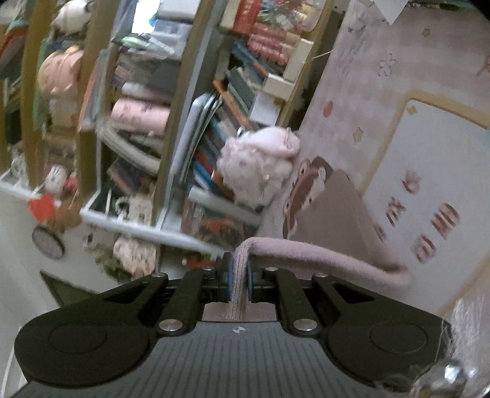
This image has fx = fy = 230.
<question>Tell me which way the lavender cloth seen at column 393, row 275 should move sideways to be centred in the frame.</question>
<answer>left</answer>
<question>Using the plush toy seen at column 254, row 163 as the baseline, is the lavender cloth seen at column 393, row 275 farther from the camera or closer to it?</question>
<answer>closer</answer>
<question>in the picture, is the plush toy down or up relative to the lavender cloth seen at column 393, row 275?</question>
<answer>up</answer>
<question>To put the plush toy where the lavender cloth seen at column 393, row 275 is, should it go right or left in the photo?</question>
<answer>right</answer>
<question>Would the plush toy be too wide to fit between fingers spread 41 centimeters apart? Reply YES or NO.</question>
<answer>NO</answer>
